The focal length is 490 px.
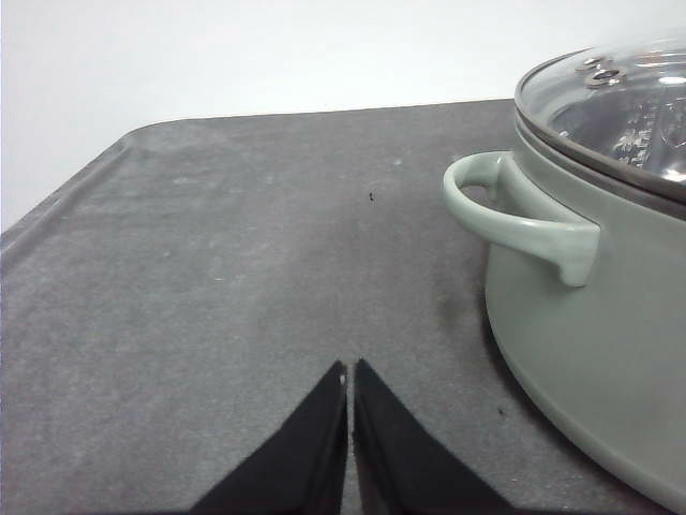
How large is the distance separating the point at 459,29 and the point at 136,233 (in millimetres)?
488

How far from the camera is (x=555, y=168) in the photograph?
0.178 meters

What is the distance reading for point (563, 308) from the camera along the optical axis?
0.192 metres

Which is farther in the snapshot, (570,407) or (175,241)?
(175,241)

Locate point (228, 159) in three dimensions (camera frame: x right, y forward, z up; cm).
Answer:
(-15.7, 59.6, 11.9)

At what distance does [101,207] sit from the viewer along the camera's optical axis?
0.503m

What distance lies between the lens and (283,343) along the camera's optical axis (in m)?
0.313

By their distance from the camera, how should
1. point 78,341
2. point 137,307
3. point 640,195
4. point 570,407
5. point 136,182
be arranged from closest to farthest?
point 640,195
point 570,407
point 78,341
point 137,307
point 136,182

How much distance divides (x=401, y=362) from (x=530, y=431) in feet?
0.262

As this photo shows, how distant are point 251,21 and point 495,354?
57.1 centimetres

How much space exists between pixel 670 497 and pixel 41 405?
319 millimetres

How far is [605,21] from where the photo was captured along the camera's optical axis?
2.125ft

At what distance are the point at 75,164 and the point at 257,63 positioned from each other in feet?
1.093

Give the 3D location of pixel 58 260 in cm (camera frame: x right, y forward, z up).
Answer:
(-25.6, 42.1, -0.3)

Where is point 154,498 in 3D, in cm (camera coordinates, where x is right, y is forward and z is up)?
(-9.6, 23.2, -11.4)

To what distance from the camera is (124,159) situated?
628 mm

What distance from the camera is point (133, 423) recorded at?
10.61 inches

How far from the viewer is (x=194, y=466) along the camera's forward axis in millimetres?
244

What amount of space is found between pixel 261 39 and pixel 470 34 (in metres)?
0.284

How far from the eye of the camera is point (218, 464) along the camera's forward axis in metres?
0.245

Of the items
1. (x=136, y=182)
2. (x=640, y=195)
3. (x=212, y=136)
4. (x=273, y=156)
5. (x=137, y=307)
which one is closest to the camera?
(x=640, y=195)

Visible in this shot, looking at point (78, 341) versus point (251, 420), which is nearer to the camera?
point (251, 420)

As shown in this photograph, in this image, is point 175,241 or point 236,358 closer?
point 236,358
